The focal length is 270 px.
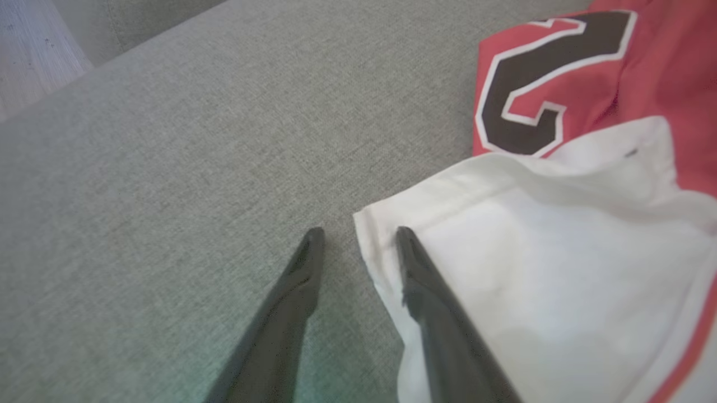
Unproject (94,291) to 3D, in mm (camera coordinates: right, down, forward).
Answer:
(-97, 29, 97)

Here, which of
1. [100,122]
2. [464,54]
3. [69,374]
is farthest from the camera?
[464,54]

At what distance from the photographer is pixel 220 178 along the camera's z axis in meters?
0.116

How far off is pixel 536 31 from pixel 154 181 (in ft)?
0.549

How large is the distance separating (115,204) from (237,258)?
5.9 cm

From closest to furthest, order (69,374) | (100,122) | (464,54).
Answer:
(69,374) < (100,122) < (464,54)

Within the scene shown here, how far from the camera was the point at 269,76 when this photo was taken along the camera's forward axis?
140mm

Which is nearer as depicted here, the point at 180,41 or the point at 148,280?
the point at 148,280

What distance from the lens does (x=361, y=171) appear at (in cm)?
12.0

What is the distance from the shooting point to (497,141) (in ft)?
0.343

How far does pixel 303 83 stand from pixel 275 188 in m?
0.061

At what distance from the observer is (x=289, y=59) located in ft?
0.478

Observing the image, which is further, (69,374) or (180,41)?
(180,41)

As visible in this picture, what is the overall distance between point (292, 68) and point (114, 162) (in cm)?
9.5

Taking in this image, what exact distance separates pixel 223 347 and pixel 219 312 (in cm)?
1.2

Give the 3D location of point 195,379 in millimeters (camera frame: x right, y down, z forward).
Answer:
(-54, 56, 89)

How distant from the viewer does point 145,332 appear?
93mm

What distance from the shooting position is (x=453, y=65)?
14.7cm

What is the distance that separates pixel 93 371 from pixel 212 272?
0.050 meters

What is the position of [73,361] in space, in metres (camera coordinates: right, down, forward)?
(-0.098, 0.052, 0.088)

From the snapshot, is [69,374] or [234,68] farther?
[234,68]

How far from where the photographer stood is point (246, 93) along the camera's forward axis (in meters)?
0.135

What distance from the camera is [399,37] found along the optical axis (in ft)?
0.507
